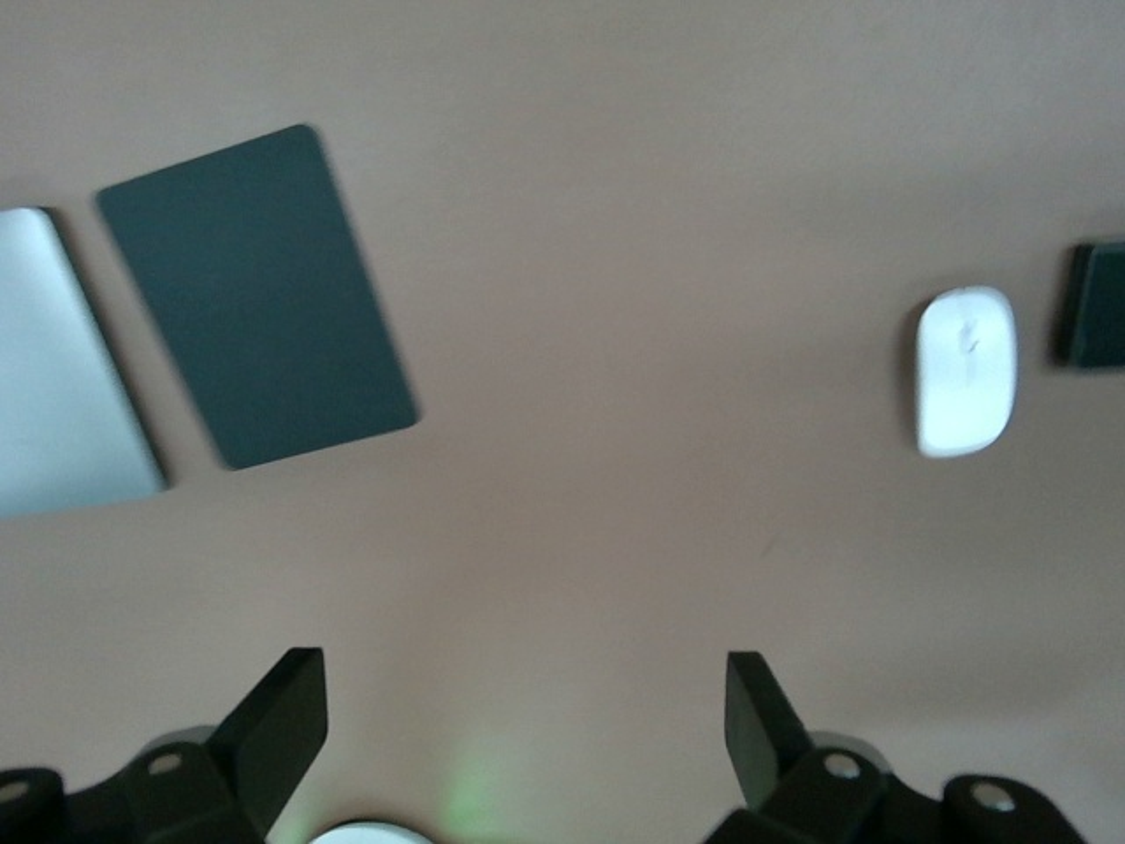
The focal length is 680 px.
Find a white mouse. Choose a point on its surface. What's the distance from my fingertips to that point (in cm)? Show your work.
Where the fingertips would meet: pixel (525, 687), depth: about 16.4 cm
White mouse: pixel (967, 329), depth: about 42.7 cm
Ahead = object depth - fingertip depth = 42.7 - 16.4 = 26.3 cm
Right of the fingertips: about 26.3 cm
Down from the fingertips: about -12.5 cm
Straight-line distance = sqrt(ahead^2 + right^2 + down^2) = sqrt(26.3^2 + 26.3^2 + (-12.5)^2) = 39.2 cm
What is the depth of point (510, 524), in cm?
51.8
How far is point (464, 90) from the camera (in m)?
0.411
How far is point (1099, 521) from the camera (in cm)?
49.9
